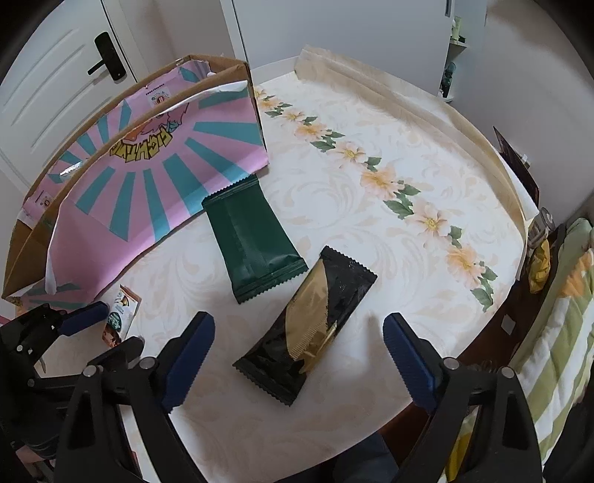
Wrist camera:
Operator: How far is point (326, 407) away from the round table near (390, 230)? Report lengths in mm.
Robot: 129 mm
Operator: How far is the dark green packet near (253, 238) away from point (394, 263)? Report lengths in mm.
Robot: 102 mm
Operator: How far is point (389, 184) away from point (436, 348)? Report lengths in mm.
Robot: 136 mm
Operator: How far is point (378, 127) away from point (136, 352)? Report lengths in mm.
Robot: 315 mm
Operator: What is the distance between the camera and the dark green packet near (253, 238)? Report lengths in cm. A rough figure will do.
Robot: 16 cm
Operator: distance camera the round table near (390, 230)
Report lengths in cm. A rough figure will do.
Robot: 16 cm
